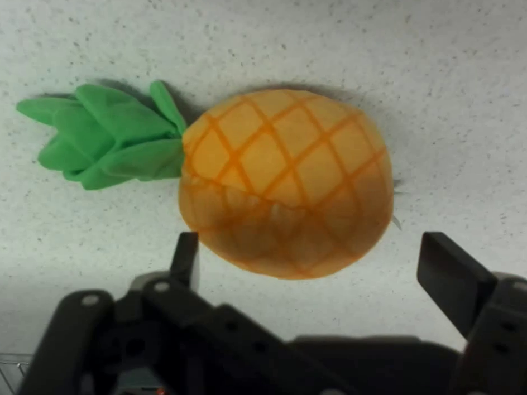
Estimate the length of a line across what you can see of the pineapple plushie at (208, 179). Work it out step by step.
Physical span ≈ 15.9 cm
Opposite edges: (53, 169), (392, 191)
Span in the image = √((392 - 53)² + (191 - 169)²) = 340 px
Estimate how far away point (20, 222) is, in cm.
25.8
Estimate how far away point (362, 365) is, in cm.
8.8
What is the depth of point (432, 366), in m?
0.088
